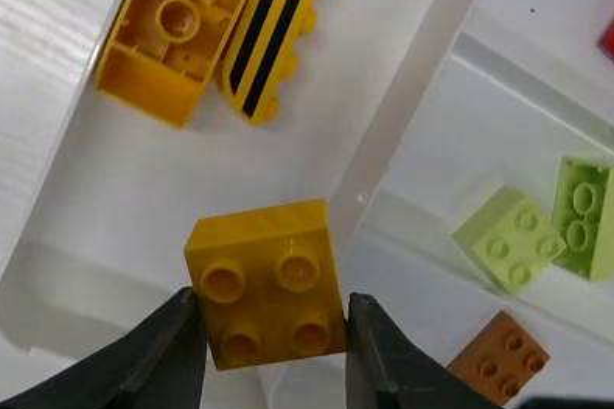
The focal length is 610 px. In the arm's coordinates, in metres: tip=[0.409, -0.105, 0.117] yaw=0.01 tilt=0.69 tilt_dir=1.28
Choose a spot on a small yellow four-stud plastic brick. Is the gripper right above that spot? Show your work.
Small yellow four-stud plastic brick: pixel (265, 283)
Spot straight below the gripper: (267, 305)
Gap right in the image ≈ -0.003 m
Gap up in the image ≈ 0.009 m
Image right, in the arm's axes = (cos(yaw), sin(yaw)) = (cos(0.01), sin(0.01)) = (1.000, 0.010)
Image up, in the arm's axes = (-sin(yaw), cos(yaw)) = (-0.010, 1.000)
Move = gap right · image right + gap up · image up = -0.003 · (1.000, 0.010) + 0.009 · (-0.010, 1.000) = (-0.003, 0.009) m
Goal = tip + move = (0.409, -0.105) + (-0.003, 0.009) = (0.406, -0.096) m
Length of the move = √((-0.003)² + 0.009²) = 0.009 m
Lined up (within 0.02 m)? 0.009 < 0.02, so yes
